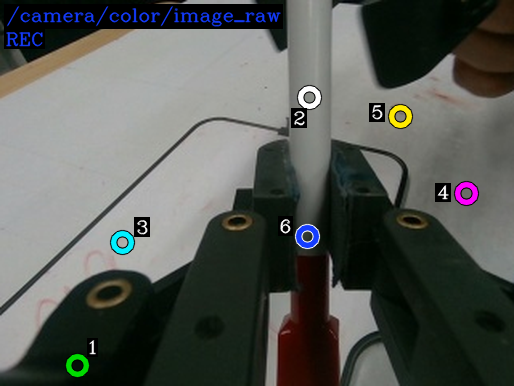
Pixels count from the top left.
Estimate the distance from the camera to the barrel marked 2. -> approximately 3.3 inches
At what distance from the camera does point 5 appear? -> approximately 10.5 inches
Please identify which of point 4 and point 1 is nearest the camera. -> point 1
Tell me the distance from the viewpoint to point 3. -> approximately 7.9 inches
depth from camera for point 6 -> approximately 3.6 inches
